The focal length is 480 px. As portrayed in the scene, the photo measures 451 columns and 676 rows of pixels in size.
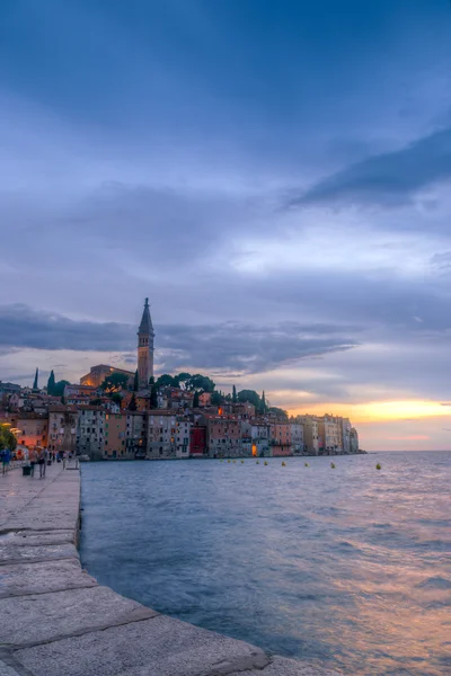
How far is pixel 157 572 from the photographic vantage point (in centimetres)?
1083

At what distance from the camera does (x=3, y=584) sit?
4.80 meters

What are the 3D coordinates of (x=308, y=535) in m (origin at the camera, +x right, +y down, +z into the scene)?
(2.86, 6.83, 16.66)

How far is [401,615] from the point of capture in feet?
27.6

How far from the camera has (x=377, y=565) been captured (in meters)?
12.4

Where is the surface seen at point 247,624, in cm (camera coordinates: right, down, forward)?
(35, 453, 762)

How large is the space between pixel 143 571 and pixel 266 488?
32.6 metres

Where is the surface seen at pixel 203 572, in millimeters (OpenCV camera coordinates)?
(-497, 5317, 10922)

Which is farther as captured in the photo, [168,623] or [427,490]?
[427,490]

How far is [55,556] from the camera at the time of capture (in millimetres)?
6273

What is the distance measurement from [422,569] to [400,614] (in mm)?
4162

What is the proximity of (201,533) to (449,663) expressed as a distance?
1129 cm

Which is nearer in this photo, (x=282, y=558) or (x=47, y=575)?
(x=47, y=575)

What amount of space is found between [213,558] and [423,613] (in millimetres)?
5573

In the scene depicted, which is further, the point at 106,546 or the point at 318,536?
the point at 318,536

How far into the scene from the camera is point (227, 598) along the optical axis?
8.96 m

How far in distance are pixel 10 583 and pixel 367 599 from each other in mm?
6990

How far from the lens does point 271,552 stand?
1345 centimetres

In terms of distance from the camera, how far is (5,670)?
2.74 meters

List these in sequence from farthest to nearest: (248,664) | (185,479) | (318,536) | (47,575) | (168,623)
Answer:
(185,479), (318,536), (47,575), (168,623), (248,664)

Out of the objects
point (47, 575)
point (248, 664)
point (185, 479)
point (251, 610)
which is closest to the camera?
point (248, 664)

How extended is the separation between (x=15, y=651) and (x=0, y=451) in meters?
38.2

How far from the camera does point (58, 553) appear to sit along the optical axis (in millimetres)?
6445
